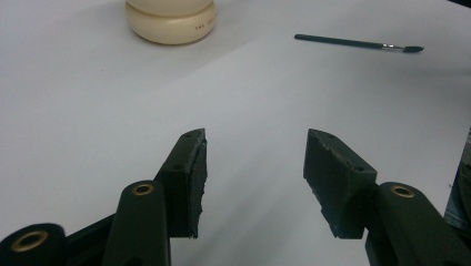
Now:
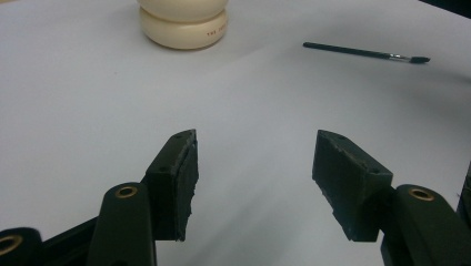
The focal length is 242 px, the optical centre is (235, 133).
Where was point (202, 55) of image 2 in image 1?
[192, 51]
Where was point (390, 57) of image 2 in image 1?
[383, 47]
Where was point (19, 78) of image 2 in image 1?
[1, 79]
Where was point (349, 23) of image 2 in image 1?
[342, 13]
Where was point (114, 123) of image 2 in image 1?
[102, 124]
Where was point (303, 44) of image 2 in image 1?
[295, 36]
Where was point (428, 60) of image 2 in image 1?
[421, 49]
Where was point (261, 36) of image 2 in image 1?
[252, 28]
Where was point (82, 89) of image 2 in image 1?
[68, 89]
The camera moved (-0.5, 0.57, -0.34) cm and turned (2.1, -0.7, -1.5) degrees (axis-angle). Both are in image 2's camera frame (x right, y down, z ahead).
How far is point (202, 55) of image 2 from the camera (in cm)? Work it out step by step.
Same point in image 1: (192, 51)
Lens distortion: small
Corrected for the turn = (192, 51) rotated by (-2.1, 0.7, 1.5) degrees = (198, 60)
Parallax in y = 60 - 55 = 5 px, too small to triangulate
Depth by eye: about 27.3 cm
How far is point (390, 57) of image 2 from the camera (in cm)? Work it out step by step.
Same point in image 1: (383, 47)
Lens distortion: small
Corrected for the turn = (383, 47) rotated by (-2.1, 0.7, 1.5) degrees = (387, 60)
Parallax in x = 387 - 390 = -3 px, too small to triangulate
Depth by eye: about 31.4 cm
